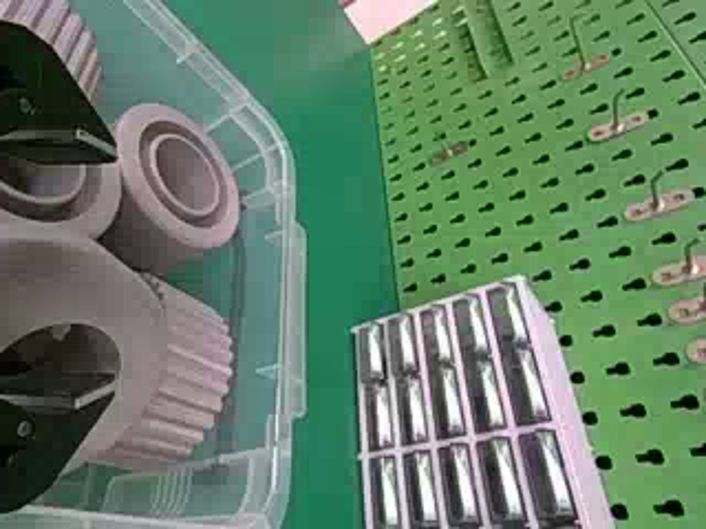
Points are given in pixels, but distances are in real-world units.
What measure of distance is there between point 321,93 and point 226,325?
0.64 meters

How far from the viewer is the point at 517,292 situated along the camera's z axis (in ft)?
1.75

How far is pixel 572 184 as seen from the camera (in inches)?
28.64

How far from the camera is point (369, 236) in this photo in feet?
2.60

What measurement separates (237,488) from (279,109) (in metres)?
0.56

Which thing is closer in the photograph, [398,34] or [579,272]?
[579,272]

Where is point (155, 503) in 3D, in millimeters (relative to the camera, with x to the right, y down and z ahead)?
(-107, 130, 249)

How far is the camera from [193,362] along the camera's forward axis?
0.24 m

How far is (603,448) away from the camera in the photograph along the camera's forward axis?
0.56m

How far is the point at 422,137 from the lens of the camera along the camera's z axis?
94.6 centimetres

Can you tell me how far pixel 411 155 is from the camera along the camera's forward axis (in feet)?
3.08

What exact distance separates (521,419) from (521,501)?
0.07 metres

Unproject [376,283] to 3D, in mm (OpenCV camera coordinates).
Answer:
(35, 30, 754)

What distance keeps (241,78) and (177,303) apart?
1.496ft

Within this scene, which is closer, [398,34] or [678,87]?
[678,87]

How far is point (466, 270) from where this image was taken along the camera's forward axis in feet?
2.51

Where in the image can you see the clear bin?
[292, 320]

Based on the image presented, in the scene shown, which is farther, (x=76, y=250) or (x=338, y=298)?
(x=338, y=298)

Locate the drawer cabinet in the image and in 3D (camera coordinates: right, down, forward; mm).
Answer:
(457, 455), at (104, 191, 482)
